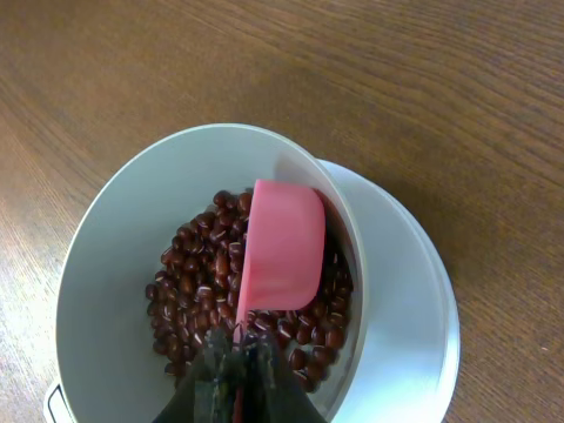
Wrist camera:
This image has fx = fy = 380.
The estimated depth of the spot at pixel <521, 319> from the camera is 0.163 meters.
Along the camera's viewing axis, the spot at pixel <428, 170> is 0.195 meters out.
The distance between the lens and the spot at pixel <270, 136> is 0.130 meters.
